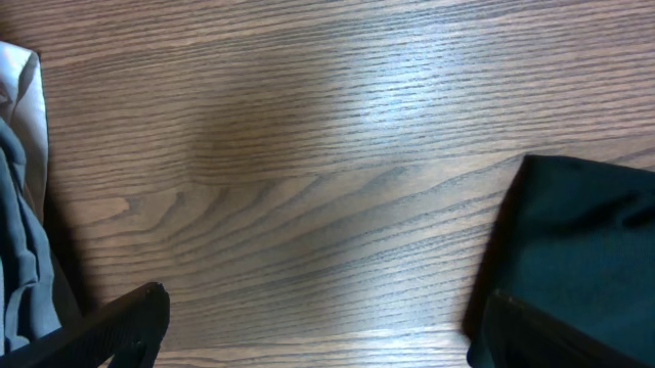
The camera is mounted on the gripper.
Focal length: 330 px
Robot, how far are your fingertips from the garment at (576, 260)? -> The garment at (576, 260) is 20.9 cm away.
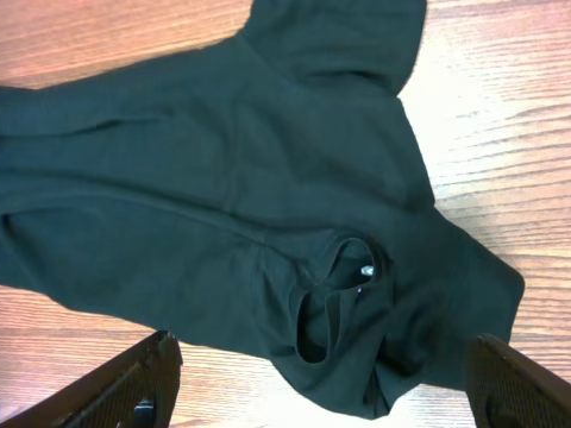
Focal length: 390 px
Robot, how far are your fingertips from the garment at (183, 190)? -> The garment at (183, 190) is 32.6 cm away.
